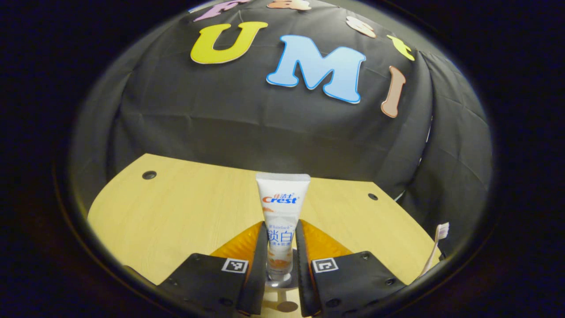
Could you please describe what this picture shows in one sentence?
A fisheye view shows a gripper holding a white Crest toothpaste tube in front of a light wooden table, with a toothbrush off to the right and colourful letters on a black curtain behind.
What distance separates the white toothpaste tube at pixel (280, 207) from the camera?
97mm, roughly.
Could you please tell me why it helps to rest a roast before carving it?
Resting lets the juices settle back into the meat, so less is lost when it is carved.
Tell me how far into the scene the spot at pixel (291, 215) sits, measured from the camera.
Around 101mm.
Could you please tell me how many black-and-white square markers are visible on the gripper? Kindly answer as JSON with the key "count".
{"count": 2}
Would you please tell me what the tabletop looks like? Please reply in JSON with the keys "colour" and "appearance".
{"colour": "light tan", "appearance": "wood-like"}
